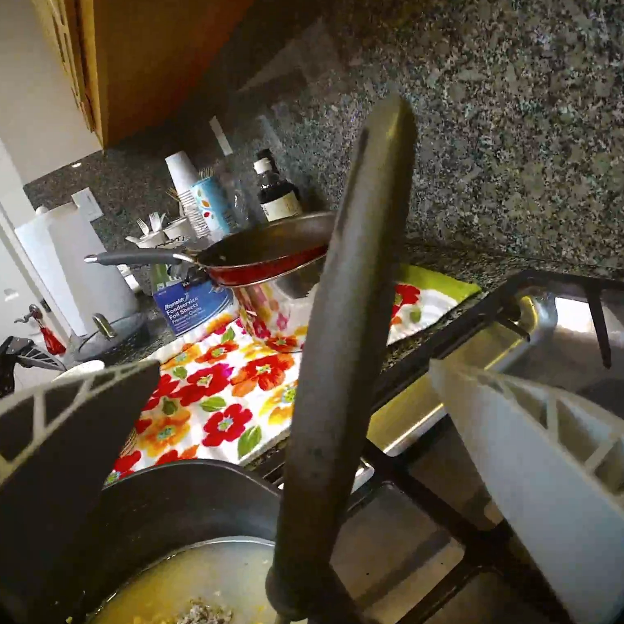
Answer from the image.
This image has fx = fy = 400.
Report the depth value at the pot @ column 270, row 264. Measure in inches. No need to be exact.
16 inches
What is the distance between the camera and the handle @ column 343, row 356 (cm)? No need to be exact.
8 centimetres
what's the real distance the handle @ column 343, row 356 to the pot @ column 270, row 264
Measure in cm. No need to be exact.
33 centimetres
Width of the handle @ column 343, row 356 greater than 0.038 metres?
no
